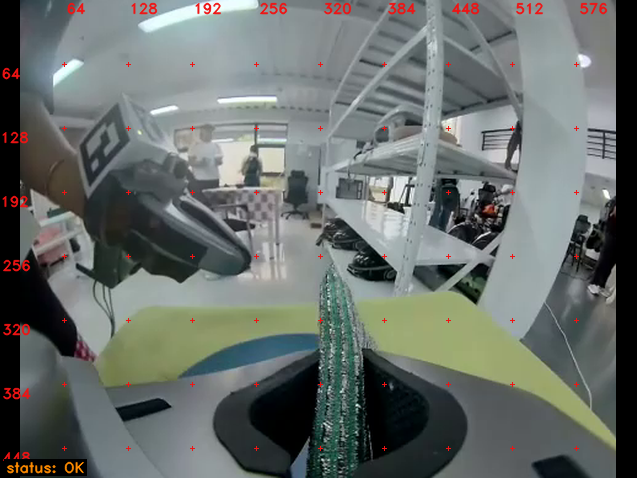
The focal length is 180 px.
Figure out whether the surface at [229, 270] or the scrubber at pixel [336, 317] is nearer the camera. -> the scrubber at pixel [336, 317]
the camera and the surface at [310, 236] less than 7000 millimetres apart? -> yes
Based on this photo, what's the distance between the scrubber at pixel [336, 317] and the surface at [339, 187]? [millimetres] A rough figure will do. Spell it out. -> five thousand one hundred fifty millimetres
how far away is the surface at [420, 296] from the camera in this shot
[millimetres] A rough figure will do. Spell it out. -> three hundred fourteen millimetres
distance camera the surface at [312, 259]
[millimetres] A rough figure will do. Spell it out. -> two thousand one hundred eighty-six millimetres
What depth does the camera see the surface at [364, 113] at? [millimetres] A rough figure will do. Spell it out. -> one thousand two hundred seventy-seven millimetres
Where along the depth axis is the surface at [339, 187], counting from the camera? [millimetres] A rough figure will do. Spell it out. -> five thousand two millimetres
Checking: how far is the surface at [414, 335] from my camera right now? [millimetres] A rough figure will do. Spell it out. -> two hundred twenty-two millimetres
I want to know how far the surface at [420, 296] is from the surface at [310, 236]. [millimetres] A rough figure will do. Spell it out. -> two thousand six hundred fifty-five millimetres
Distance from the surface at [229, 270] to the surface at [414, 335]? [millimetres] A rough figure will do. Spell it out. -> two hundred fifty millimetres
